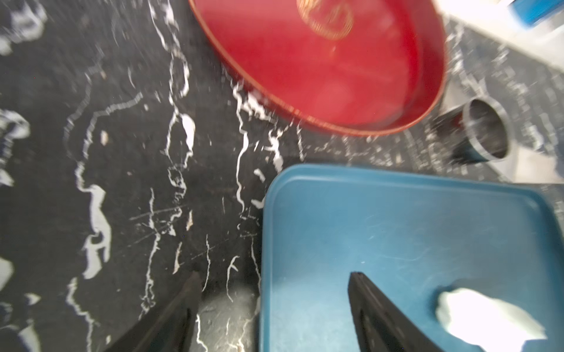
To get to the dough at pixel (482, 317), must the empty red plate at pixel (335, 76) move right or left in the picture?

Right

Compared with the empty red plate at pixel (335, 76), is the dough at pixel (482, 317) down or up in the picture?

Down

